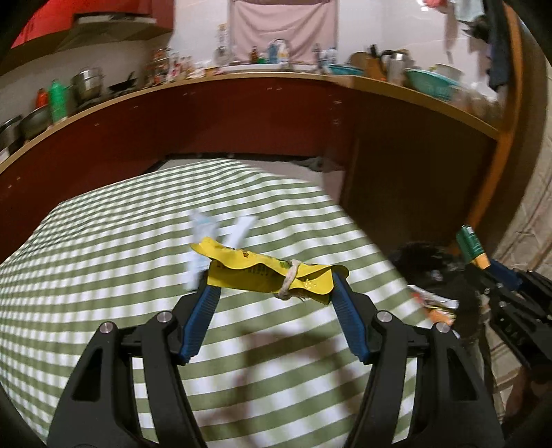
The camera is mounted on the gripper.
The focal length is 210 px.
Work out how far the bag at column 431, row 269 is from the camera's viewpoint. 32.6 centimeters
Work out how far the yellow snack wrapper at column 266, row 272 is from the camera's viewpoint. 11.2 centimeters
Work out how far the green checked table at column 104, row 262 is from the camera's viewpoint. 21.2 centimeters
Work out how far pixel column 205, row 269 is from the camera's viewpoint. 21.5 centimeters
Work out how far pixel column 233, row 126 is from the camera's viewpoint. 162.3 centimeters
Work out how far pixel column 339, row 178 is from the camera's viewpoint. 69.9 centimeters
